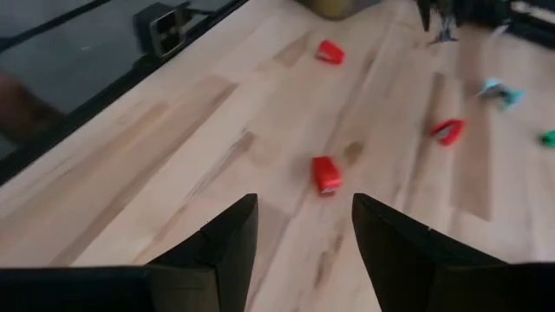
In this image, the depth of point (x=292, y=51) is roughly 39.6 centimetres.
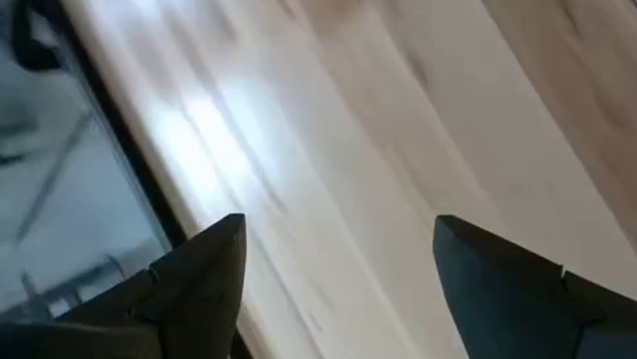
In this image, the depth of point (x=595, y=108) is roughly 17.0 centimetres.
